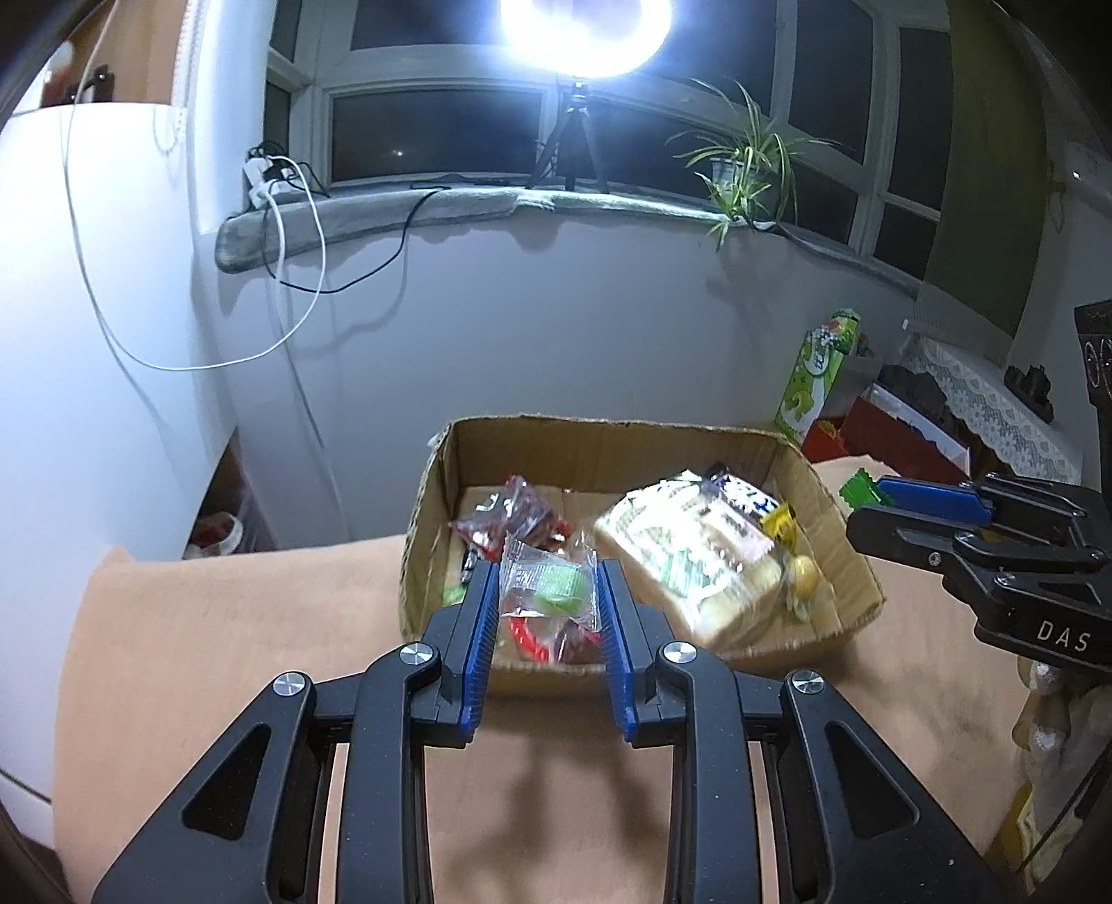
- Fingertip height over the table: 11.3cm
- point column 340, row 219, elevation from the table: 17.2cm
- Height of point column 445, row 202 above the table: 18.5cm
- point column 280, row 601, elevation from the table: 0.0cm
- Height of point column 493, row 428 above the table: 6.0cm
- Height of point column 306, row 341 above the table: 0.0cm
